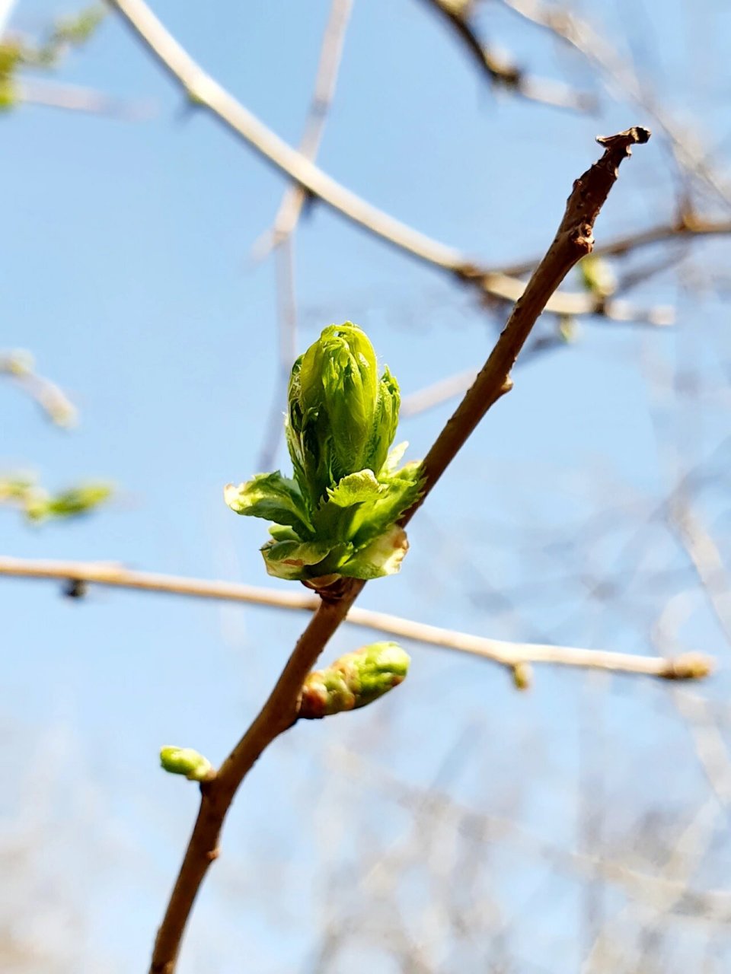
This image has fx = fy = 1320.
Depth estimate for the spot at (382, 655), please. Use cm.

14.9 cm.

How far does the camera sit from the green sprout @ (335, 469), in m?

0.138 m.

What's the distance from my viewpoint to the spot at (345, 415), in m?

0.134 m.

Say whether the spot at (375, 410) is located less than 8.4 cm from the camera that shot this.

No.

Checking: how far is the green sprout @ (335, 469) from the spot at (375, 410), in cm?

0.8 cm.

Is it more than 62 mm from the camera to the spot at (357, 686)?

Yes.

